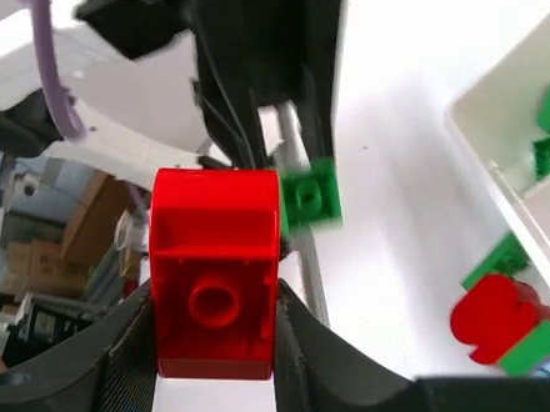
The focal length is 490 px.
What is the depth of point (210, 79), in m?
0.276
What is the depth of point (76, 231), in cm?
446.3
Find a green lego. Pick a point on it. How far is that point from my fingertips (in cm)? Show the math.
Where the fingertips would meet: at (218, 287), depth ~ 14.9 cm
Green lego: at (309, 191), depth ~ 24.9 cm
Ahead = object depth - fingertip depth = 24.9 - 14.9 = 10.0 cm
Right of the fingertips ~ 4.2 cm
Down from the fingertips ~ -3.8 cm
Total distance = sqrt(ahead**2 + right**2 + down**2) = sqrt(10.0**2 + 4.2**2 + (-3.8)**2) = 11.5 cm
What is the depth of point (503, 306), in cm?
36.4
